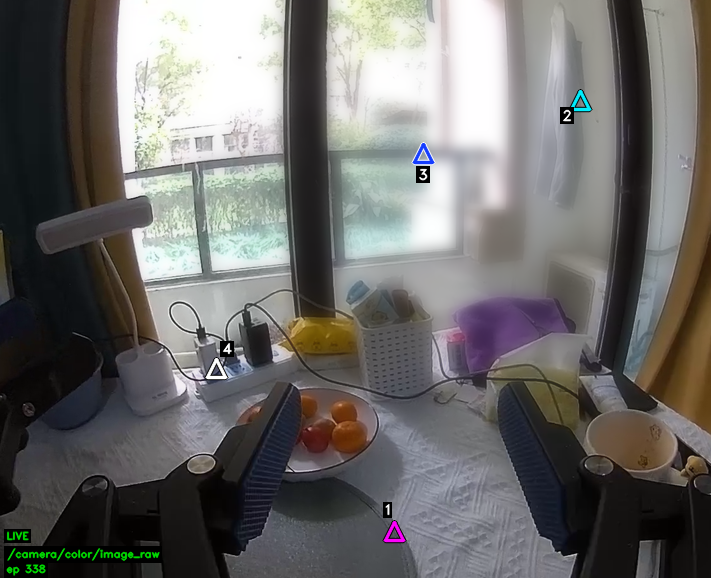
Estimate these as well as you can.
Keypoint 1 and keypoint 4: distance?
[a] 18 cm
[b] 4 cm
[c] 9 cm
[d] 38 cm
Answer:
d
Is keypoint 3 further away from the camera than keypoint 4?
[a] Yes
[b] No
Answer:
a
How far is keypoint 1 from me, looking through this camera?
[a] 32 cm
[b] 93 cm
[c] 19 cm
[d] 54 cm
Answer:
a
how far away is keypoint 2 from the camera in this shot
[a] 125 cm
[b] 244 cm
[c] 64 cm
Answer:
a
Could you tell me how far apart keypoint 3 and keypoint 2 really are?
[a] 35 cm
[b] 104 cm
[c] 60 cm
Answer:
b
